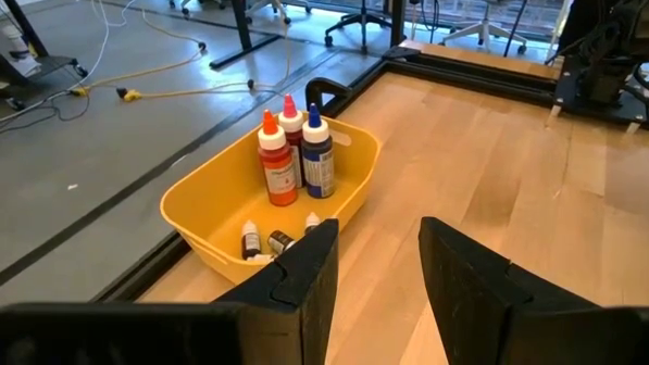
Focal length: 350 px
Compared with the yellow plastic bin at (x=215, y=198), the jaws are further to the right in the image.
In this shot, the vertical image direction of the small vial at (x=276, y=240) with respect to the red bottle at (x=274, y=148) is down.
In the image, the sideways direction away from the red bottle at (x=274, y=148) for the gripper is right.
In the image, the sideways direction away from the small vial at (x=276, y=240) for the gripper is right.
